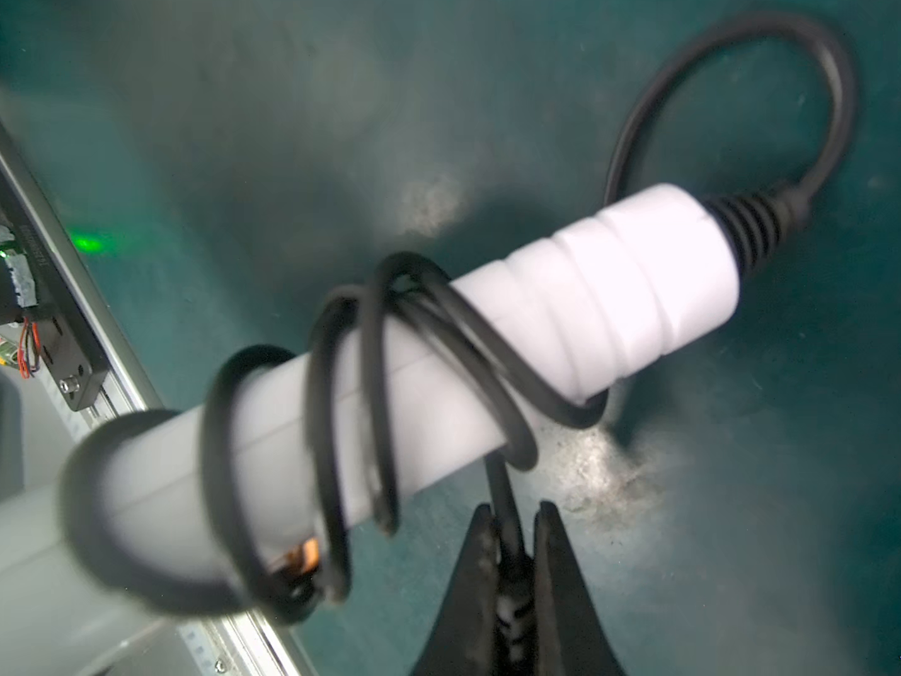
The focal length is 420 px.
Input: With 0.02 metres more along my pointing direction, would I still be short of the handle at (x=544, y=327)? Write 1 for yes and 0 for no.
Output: 0
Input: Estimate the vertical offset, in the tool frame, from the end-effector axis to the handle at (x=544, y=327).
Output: 0.045 metres up
